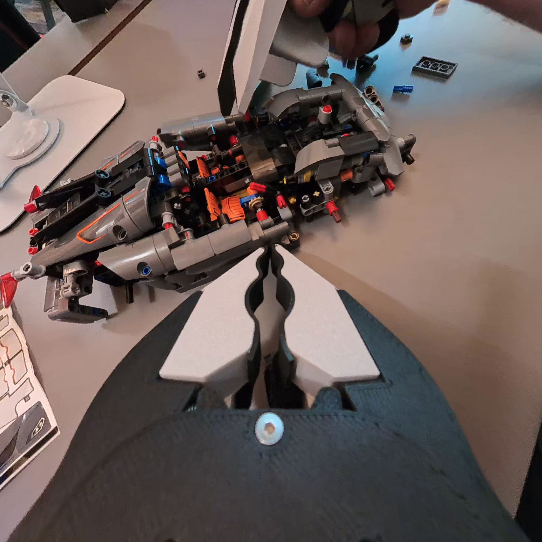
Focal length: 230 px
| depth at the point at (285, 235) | 0.157 metres |
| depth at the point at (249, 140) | 0.160 metres |
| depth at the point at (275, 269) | 0.126 metres |
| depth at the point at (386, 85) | 0.210 metres |
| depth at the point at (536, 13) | 0.147 metres |
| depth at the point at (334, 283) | 0.158 metres |
